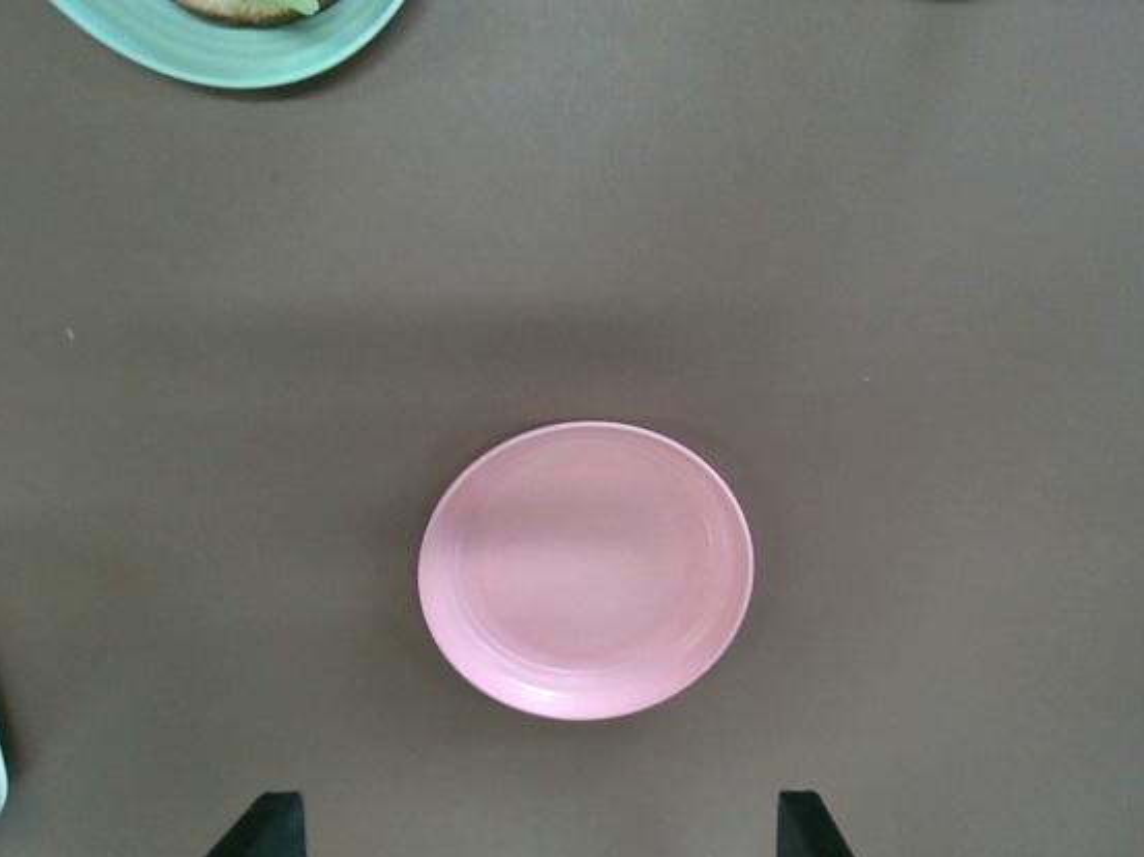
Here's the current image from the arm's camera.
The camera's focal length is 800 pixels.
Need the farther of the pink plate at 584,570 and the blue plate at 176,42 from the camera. The pink plate.
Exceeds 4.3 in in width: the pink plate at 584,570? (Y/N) Y.
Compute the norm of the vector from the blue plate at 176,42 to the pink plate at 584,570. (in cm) 34.0 cm.
